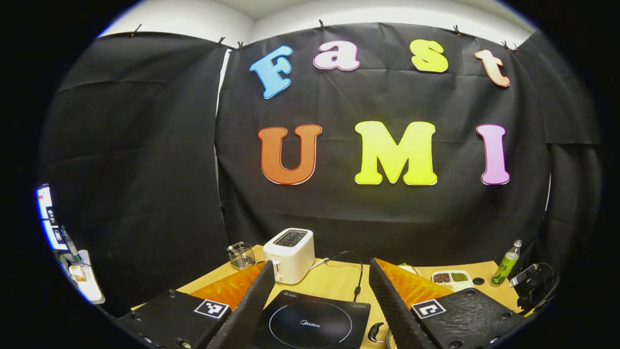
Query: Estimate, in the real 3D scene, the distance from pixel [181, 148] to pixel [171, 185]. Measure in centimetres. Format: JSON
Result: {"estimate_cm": 19.6}
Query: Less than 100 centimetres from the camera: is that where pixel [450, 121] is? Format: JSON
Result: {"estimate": true}
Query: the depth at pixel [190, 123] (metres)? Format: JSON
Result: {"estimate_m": 0.779}
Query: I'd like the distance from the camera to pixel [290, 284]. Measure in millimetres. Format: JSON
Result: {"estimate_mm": 523}
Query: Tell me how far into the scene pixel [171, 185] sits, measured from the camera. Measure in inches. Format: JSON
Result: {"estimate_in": 27.6}
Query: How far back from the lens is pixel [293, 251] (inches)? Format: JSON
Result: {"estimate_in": 20.6}
